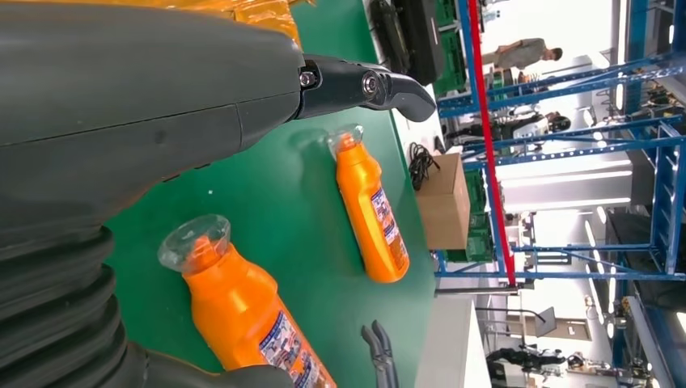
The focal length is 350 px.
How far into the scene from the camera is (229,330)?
313mm

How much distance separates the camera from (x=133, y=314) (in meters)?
0.285

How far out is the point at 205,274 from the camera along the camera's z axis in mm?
304
